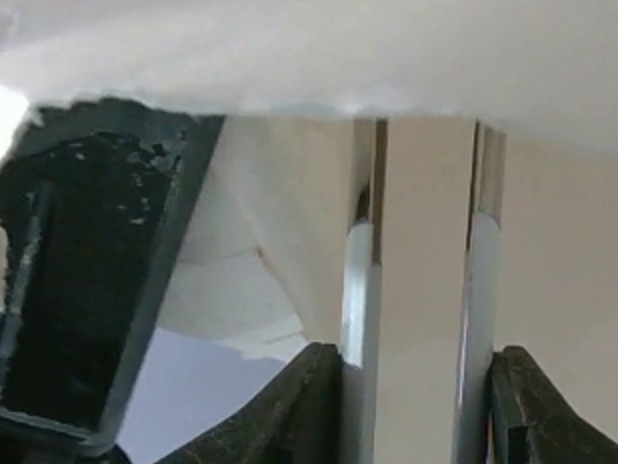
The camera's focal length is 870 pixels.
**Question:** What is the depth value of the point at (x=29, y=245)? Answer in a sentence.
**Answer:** The camera sees the point at (x=29, y=245) at a depth of 6.7 in.

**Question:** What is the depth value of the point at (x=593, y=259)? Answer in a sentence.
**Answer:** The camera sees the point at (x=593, y=259) at a depth of 10.0 in.

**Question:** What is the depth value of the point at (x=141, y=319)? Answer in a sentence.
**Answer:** The camera sees the point at (x=141, y=319) at a depth of 6.9 in.

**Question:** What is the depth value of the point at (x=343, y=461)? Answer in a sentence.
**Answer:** The camera sees the point at (x=343, y=461) at a depth of 5.0 in.

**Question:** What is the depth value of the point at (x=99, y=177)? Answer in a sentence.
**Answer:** The camera sees the point at (x=99, y=177) at a depth of 6.2 in.

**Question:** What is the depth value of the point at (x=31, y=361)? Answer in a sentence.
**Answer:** The camera sees the point at (x=31, y=361) at a depth of 7.2 in.

